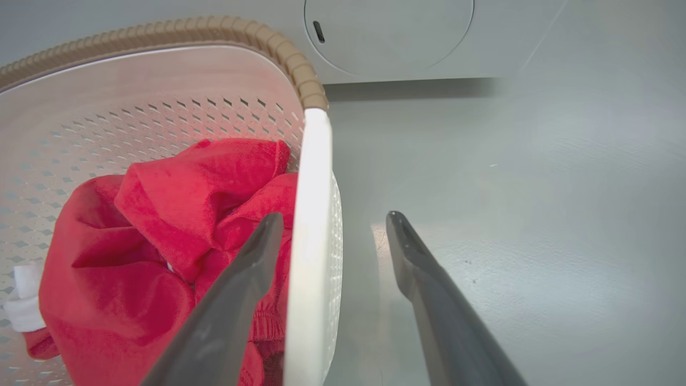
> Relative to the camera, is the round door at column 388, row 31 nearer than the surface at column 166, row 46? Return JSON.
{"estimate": false}
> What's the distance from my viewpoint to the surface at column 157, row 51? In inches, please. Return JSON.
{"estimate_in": 6.0}
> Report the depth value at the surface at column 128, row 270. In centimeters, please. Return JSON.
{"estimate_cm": 16.3}
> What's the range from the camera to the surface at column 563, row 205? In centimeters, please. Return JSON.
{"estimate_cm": 20.5}
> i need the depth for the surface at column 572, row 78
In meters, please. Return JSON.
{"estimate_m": 0.225}
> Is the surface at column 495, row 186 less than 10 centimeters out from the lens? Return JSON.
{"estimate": false}
